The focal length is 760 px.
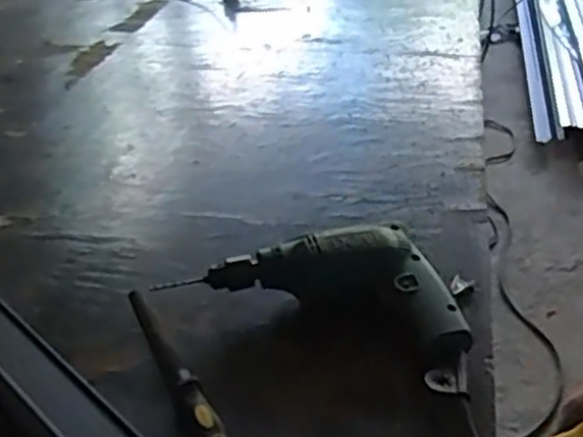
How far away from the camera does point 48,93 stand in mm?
1188

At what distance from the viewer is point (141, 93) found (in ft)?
3.817

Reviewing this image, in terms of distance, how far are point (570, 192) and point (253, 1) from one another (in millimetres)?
1223

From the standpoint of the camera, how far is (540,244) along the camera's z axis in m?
2.079

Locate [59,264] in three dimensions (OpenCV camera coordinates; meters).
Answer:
(-0.233, 0.044, 0.805)

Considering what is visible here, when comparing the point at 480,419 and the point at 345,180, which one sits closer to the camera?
the point at 480,419

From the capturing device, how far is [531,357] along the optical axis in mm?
1741

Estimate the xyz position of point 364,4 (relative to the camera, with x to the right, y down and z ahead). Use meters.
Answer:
(0.144, -0.424, 1.471)

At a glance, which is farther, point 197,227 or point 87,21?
point 87,21

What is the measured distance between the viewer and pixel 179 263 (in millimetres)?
793

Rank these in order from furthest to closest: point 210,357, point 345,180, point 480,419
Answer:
point 345,180 → point 210,357 → point 480,419

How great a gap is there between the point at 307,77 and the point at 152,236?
0.442m

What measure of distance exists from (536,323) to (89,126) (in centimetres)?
120.2

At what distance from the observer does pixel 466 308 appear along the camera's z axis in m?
0.694

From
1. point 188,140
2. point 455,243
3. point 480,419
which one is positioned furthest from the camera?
point 188,140

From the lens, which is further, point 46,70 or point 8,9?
point 8,9

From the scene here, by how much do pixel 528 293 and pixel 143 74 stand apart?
45.95 inches

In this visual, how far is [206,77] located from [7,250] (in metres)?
0.469

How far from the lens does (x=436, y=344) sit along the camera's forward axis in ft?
2.034

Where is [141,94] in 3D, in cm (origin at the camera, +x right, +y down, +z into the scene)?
(-22.5, -18.9, 116.2)

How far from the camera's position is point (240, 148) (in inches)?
38.80

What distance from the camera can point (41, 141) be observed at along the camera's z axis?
1.055 m

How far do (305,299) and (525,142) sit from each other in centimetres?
213.6
